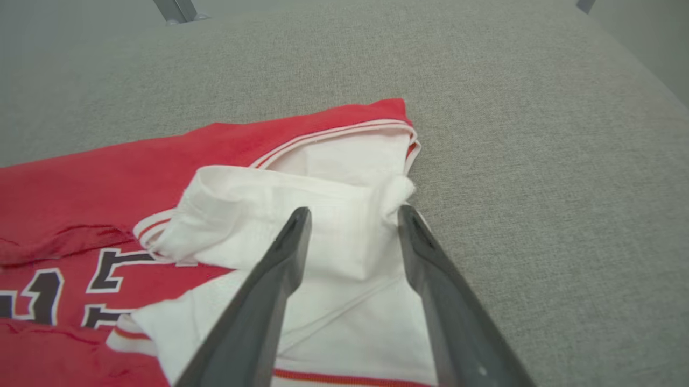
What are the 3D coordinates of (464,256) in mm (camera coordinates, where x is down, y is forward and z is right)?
(34, 143, 65)

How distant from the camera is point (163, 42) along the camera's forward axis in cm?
27.0

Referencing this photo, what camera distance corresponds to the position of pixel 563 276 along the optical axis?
13.7 centimetres

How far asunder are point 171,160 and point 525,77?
0.27m

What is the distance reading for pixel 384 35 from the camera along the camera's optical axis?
0.804 feet

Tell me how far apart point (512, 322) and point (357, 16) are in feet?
0.95

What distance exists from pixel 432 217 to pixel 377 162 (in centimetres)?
4.7

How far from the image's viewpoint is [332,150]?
147mm

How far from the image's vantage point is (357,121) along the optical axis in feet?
0.50

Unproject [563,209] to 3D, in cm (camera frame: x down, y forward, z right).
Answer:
(0.9, 15.4, 13.0)

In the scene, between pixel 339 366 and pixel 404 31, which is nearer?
pixel 339 366

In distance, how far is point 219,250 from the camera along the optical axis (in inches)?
5.33

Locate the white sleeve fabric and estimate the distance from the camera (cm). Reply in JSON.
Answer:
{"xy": [344, 225], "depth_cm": 12.1}

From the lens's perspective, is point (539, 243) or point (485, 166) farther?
point (485, 166)

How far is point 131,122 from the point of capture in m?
0.20

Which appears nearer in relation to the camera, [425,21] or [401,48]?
[401,48]

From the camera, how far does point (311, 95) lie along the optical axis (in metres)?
0.20
